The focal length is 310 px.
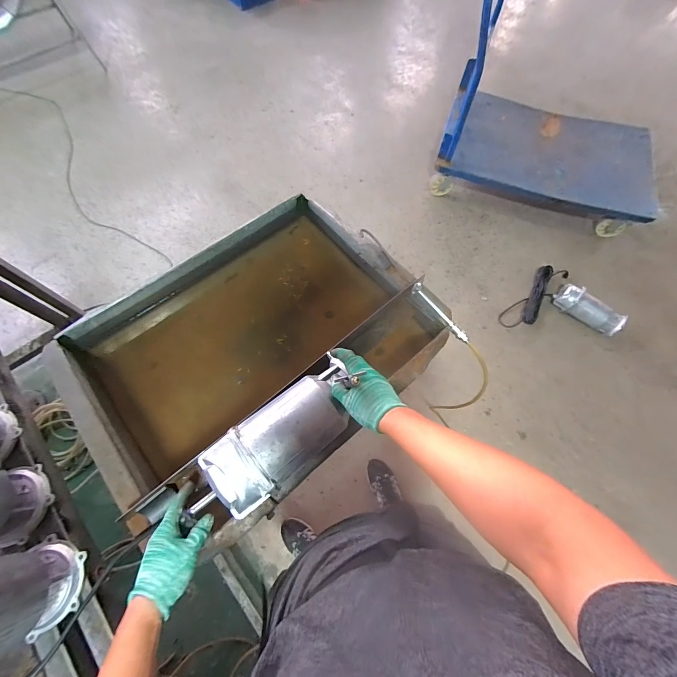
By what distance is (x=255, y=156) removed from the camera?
6.462 feet

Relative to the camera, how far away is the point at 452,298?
1.621m

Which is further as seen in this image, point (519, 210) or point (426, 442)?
point (519, 210)

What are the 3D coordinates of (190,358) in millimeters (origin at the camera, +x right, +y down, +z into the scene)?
(-427, 57, 898)

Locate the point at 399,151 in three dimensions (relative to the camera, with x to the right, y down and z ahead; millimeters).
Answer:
(408, -1259, 2101)

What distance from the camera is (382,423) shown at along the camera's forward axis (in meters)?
0.467

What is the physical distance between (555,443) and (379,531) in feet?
4.397

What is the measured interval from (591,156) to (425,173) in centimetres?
91.9

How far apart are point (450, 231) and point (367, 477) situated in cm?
152.0

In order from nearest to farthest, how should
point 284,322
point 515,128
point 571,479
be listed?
point 284,322
point 571,479
point 515,128

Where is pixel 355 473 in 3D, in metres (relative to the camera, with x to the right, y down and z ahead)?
(0.074, 0.590, 1.367)

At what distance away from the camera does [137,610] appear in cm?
39.4

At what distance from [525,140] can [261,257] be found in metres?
1.905

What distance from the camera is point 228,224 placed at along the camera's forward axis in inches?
69.50

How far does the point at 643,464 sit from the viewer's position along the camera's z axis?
137.6 centimetres

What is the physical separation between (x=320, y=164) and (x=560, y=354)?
1.796 m

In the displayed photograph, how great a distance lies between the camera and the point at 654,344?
167.8 centimetres

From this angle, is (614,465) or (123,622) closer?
(123,622)

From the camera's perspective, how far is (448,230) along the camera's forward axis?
1956mm

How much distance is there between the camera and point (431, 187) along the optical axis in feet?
6.276

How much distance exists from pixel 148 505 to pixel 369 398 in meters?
0.435

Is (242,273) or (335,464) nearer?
(242,273)

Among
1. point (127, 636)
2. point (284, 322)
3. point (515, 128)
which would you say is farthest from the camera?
point (515, 128)
